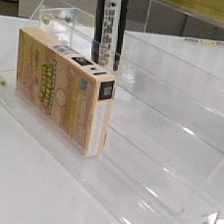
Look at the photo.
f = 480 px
<question>So how far away from us is the point at (138, 147) in this picture?</question>
<answer>about 51.4 cm</answer>
<question>What distance is the point at (64, 60) from the camera at?</question>
<answer>about 47.8 cm</answer>
<question>Hey, which is nearer the camera, the point at (14, 128) or the point at (146, 199)?</question>
<answer>the point at (146, 199)</answer>
<question>What's the camera's distance to the point at (42, 157)?</question>
<answer>about 47.0 cm</answer>
<question>Which has the larger depth value, the point at (155, 142) or the point at (156, 186)?</question>
<answer>the point at (155, 142)</answer>
<question>distance from the point at (64, 60) to the point at (138, 147)?</question>
<answer>about 12.1 cm</answer>
<question>Checking: how far is the point at (155, 142) from the point at (156, 186)?</question>
<answer>about 8.3 cm</answer>
